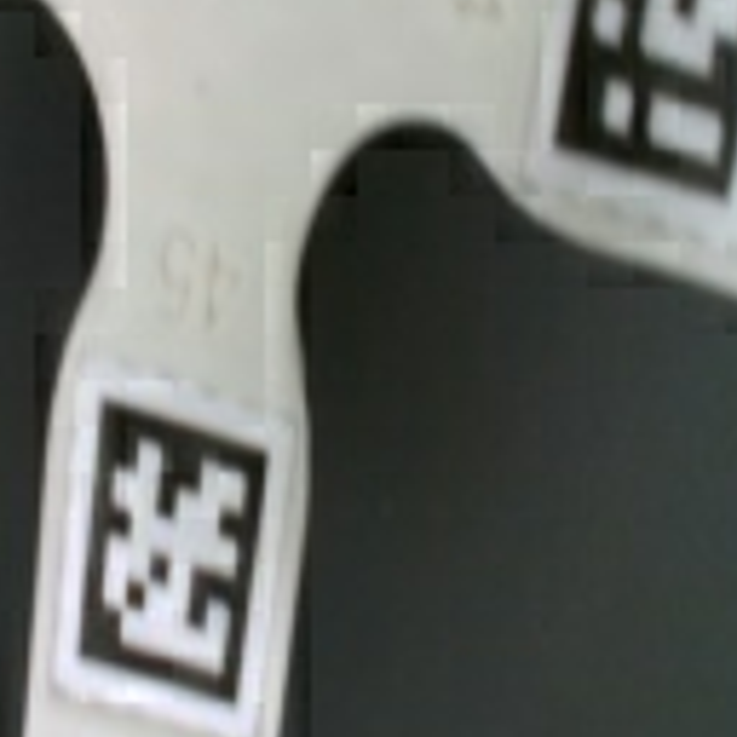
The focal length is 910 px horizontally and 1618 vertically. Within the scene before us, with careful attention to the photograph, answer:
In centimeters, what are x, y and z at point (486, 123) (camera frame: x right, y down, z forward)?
(1.2, -1.4, 9.7)

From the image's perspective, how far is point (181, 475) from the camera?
101 mm

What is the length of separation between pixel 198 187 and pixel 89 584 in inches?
1.16

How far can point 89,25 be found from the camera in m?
0.091

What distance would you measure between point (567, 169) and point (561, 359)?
0.049m

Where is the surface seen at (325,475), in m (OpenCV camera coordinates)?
(-0.007, 0.010, 0.146)

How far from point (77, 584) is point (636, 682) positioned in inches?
3.83

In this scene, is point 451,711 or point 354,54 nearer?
point 354,54

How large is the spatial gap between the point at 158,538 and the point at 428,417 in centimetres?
5.5

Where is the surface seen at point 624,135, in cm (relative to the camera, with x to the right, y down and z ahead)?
(2.7, -1.4, 9.9)

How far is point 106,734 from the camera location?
106 mm

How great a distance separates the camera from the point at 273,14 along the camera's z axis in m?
0.093

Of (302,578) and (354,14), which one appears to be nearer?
(354,14)

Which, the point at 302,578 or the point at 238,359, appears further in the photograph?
the point at 302,578

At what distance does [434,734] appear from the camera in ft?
0.513

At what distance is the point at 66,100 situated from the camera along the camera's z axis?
131 mm

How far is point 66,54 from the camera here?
0.425 ft

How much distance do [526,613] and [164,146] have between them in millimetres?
84

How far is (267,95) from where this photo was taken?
9.4cm

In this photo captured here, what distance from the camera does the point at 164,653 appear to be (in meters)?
0.105

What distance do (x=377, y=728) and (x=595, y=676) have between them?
0.037m
